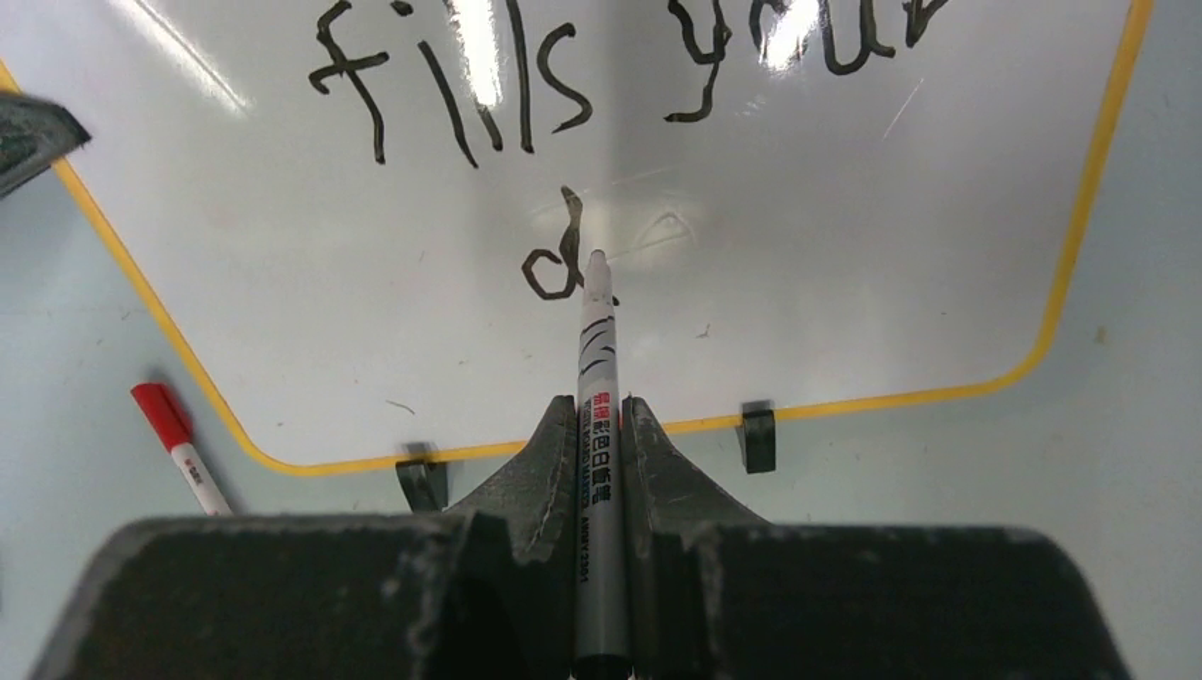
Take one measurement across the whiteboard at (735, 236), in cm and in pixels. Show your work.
Real span: about 36.0 cm
Endpoints: (101, 236), (1080, 236)
Span in pixels = 1080 - 101 = 979 px
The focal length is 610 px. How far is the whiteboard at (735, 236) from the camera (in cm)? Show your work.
Distance = focal length * real span / span in pixels = 610 * 36.0 / 979 = 22.4 cm
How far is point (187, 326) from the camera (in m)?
0.241
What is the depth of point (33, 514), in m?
0.315
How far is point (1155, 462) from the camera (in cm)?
26.4
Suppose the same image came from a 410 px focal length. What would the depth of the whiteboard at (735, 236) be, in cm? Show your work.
Distance = focal length * real span / span in pixels = 410 * 36.0 / 979 = 15.1 cm
